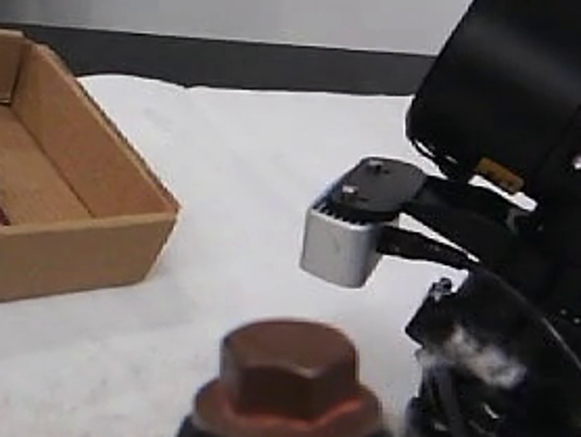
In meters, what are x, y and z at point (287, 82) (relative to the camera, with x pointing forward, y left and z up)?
(0.715, 0.002, 0.095)

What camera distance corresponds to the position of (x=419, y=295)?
1.880 ft

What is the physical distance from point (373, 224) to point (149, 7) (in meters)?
0.96

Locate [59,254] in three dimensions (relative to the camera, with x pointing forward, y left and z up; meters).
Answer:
(0.422, 0.095, -0.015)

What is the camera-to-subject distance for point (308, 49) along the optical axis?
30.71 inches

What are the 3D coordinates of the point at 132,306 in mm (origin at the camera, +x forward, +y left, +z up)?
(457, 70, -39)

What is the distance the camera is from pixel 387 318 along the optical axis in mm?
540

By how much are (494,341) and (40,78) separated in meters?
0.29

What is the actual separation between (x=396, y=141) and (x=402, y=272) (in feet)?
0.50

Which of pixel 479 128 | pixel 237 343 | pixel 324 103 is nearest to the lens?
pixel 237 343

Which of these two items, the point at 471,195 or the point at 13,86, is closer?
the point at 471,195

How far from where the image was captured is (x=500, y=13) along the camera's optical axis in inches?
12.66

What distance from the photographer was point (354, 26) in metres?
1.00

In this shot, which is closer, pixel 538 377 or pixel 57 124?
pixel 538 377

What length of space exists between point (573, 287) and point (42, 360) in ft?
0.67

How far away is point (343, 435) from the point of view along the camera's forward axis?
105 millimetres

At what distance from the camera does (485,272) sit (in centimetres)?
34.5

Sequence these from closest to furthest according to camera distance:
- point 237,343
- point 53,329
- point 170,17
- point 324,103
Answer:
point 237,343 → point 53,329 → point 324,103 → point 170,17

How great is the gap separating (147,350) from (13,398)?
0.229 feet

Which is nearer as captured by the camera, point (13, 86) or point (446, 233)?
point (446, 233)

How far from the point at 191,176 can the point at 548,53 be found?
28.7 cm

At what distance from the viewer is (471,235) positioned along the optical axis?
1.134 feet

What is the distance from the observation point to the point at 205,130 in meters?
0.61
